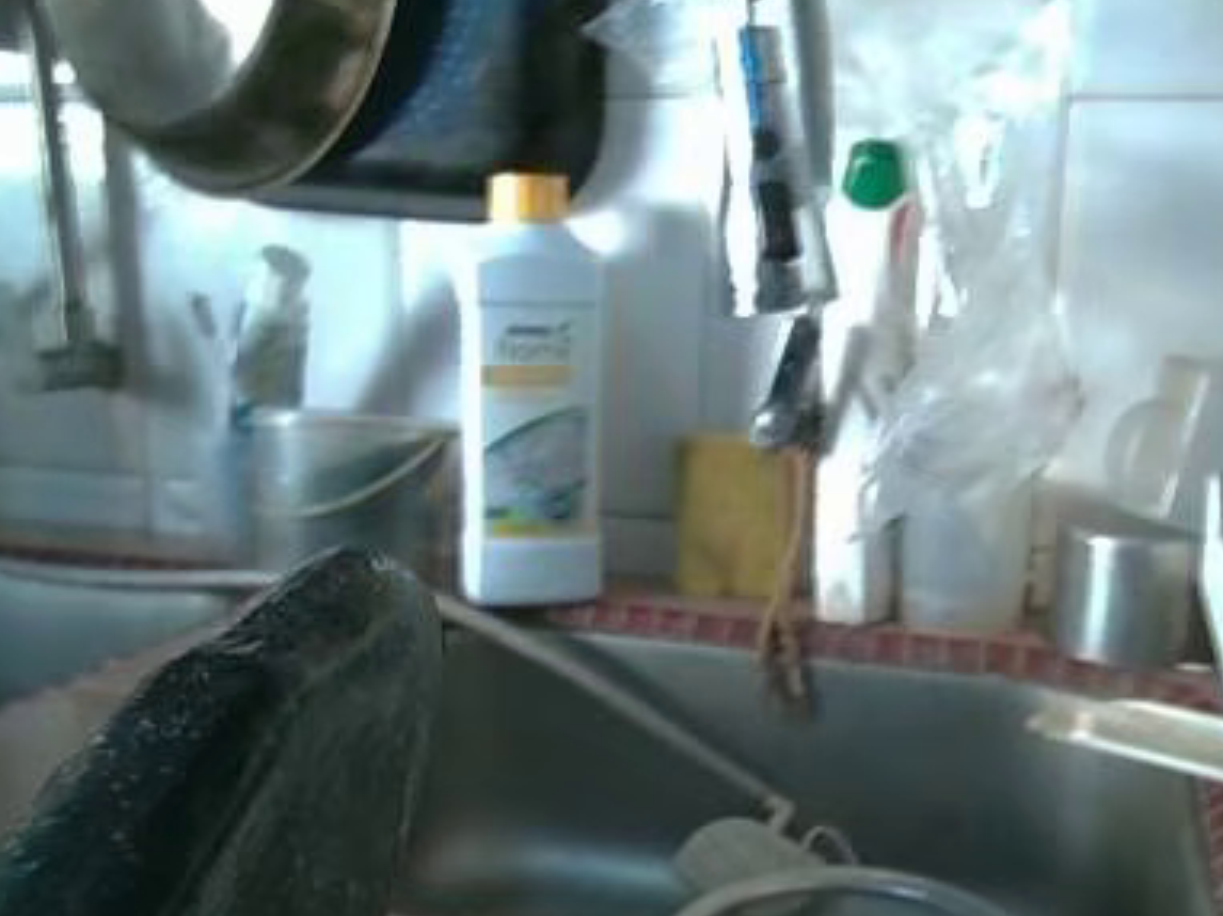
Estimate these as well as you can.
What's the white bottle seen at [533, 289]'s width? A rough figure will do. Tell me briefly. It's about 3 inches across.
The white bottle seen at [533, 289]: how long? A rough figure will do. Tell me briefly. I'd put the white bottle seen at [533, 289] at 9 inches.
